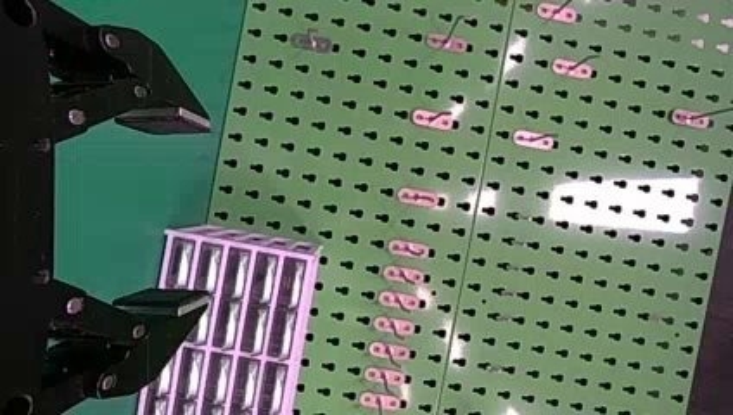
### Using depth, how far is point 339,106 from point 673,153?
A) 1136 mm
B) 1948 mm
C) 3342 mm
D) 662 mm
D

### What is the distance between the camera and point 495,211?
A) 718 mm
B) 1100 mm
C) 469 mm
A

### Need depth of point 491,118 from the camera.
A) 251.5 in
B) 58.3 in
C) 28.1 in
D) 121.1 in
C

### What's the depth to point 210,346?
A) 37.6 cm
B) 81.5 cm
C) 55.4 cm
C

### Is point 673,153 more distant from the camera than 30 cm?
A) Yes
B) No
A

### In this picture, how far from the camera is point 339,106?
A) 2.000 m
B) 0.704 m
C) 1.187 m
B

